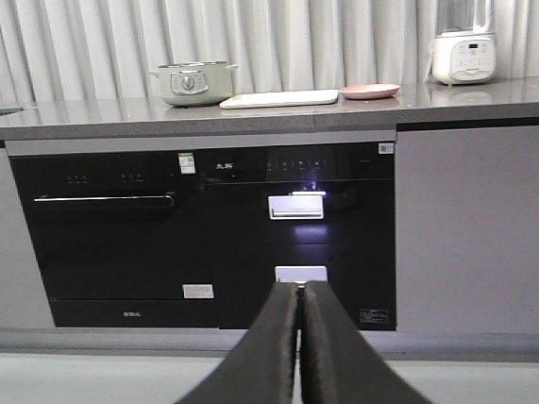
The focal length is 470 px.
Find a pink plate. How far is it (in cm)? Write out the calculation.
Location: (363, 91)
Opposite edges: (341, 92), (395, 92)
Size in the image = 395 - 341 = 54 px
True size ~ 17.5 cm
Distance from the camera = focal length * true size / size in the image = 470 * 17.5 / 54 = 152.3 cm
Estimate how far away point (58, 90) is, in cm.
206.1
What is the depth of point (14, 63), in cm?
201.8
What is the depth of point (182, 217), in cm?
146.8
